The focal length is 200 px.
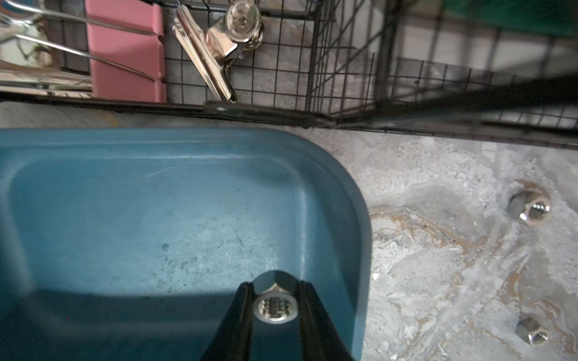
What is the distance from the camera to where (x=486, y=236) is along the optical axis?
0.541ft

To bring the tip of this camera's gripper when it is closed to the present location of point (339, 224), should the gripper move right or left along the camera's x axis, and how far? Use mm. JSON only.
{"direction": "right", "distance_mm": 33}

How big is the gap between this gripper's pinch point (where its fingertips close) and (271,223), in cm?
5.8

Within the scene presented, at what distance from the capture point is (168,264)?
0.509ft

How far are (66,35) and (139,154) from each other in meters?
0.074

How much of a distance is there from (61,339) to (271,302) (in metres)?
0.190

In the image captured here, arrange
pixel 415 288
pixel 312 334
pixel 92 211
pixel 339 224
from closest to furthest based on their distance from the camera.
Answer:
1. pixel 312 334
2. pixel 339 224
3. pixel 92 211
4. pixel 415 288

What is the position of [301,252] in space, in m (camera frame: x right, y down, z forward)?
(0.018, 0.053, 0.156)

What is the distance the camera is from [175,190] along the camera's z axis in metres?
0.142

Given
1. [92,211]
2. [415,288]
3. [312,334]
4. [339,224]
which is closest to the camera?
[312,334]

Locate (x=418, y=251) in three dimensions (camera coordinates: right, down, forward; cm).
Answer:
(11.6, 5.7, 16.6)

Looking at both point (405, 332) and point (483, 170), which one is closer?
point (483, 170)

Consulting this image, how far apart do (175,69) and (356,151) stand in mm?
131

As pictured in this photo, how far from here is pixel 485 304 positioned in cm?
18.0

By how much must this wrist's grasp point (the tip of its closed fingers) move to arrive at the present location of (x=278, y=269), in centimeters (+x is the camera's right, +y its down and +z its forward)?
(0.0, 1.6, 6.4)

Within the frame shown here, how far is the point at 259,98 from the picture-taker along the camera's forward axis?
13.3 centimetres

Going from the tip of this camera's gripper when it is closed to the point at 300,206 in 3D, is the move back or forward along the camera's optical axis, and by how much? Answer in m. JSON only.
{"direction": "forward", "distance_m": 0.051}

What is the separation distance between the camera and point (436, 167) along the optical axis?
0.494ft

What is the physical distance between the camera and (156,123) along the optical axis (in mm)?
136

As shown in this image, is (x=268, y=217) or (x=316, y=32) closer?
(x=316, y=32)

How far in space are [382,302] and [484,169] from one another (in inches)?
5.02

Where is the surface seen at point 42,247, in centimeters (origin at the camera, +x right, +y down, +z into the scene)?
(-17.3, 4.8, 14.8)

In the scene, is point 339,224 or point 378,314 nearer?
point 339,224

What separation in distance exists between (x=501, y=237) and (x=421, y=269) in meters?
0.068

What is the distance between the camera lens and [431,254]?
167mm

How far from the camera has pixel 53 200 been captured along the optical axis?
5.55 inches

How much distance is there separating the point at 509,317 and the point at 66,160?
0.379 metres
